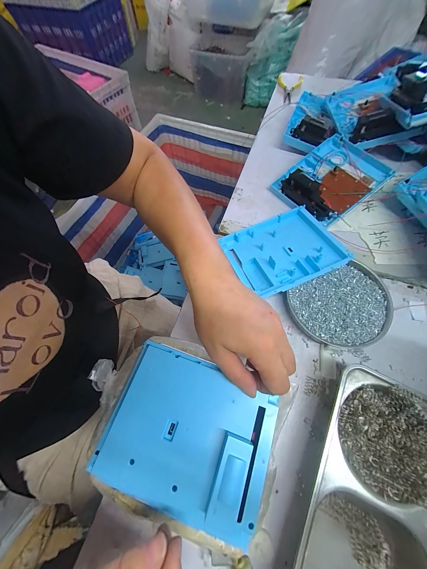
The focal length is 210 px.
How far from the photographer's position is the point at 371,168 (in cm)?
37.7

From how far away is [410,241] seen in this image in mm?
343

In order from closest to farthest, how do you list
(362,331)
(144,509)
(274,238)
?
(144,509)
(362,331)
(274,238)

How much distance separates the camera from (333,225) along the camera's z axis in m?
0.36

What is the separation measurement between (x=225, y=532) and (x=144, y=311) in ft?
1.01

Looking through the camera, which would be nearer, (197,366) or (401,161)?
(197,366)

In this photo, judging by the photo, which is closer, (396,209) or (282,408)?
(282,408)

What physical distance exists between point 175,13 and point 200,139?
1622mm

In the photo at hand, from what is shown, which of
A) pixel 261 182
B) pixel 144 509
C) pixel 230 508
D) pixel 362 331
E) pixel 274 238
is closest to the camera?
pixel 230 508

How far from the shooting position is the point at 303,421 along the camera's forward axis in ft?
0.82

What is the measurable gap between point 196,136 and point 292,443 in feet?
3.76

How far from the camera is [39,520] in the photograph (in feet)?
1.41

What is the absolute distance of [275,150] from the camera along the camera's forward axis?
0.45 metres

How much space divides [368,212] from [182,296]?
655mm

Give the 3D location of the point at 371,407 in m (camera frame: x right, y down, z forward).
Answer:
(0.166, 0.130, 0.220)

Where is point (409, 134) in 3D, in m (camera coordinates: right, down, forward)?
(0.354, -0.271, 0.377)

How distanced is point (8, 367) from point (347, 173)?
524mm

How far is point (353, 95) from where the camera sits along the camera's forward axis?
448 mm

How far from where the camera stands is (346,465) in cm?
20.6

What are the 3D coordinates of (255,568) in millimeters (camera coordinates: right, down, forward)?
(41, 273, 200)

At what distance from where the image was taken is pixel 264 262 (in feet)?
1.05

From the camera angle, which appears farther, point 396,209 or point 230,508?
point 396,209

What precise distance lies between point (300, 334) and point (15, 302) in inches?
12.32
